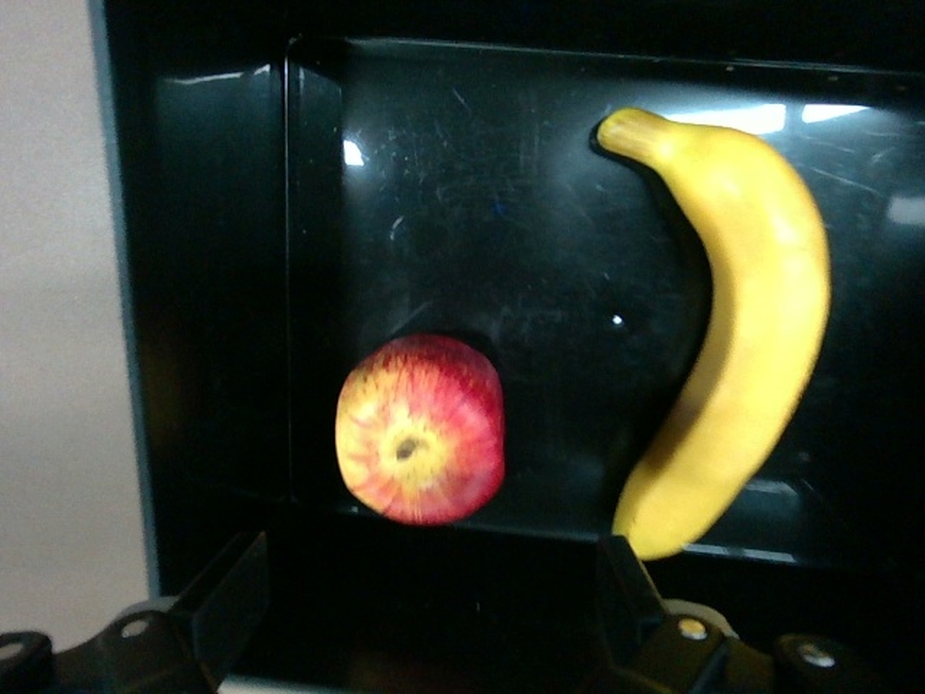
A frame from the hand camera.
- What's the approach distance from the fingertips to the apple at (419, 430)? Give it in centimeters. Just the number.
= 3.7
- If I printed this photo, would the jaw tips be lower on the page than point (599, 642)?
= no
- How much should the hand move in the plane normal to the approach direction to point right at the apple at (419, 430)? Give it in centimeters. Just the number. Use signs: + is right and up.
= [-0.6, 3.2]
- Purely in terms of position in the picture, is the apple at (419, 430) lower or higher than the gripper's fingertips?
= higher
